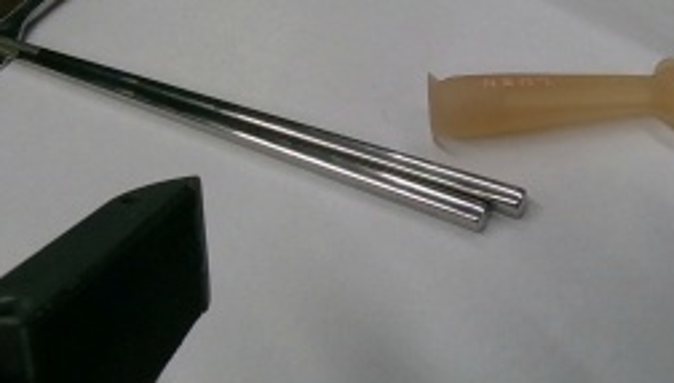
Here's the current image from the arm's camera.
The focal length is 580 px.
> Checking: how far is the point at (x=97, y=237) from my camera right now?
Approx. 73 mm
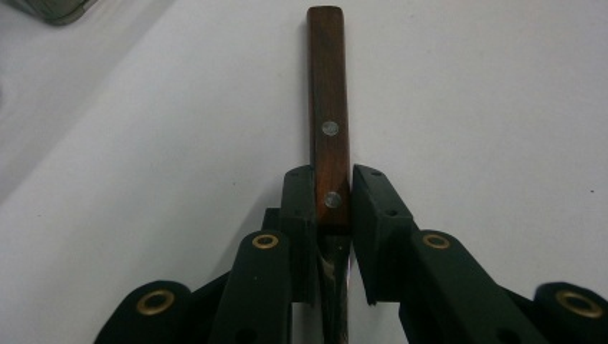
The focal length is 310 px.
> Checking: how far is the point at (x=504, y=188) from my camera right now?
Approx. 118 mm
